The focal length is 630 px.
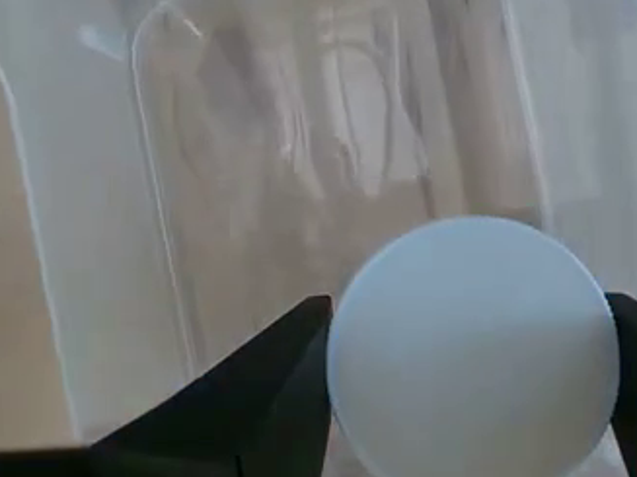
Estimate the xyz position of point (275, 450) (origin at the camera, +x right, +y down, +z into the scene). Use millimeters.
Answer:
(-5, 24, 75)

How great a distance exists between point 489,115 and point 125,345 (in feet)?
0.443

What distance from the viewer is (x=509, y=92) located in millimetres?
189

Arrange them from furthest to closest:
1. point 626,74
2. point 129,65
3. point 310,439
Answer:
point 129,65, point 626,74, point 310,439

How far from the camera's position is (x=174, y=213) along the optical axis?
0.676 ft

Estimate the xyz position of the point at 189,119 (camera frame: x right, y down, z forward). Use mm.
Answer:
(-39, -37, 204)

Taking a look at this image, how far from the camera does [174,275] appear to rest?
0.207 metres

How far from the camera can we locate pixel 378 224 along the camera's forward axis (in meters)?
0.197

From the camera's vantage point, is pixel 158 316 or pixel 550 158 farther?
pixel 158 316

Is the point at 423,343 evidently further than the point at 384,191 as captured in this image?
No

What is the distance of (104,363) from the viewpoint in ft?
0.694

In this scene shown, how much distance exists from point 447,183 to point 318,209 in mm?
41

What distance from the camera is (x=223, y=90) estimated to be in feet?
0.662

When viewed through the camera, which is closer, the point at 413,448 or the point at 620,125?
the point at 413,448

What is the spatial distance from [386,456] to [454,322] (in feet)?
0.074

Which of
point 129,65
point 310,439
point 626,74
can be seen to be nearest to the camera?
point 310,439

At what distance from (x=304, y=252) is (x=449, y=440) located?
113 millimetres

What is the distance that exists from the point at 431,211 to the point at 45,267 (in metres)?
0.123

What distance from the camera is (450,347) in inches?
3.65

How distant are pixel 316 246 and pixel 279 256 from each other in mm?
12

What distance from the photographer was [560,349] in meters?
0.090

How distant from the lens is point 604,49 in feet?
0.601

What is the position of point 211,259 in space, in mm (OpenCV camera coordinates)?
(-32, 6, 205)
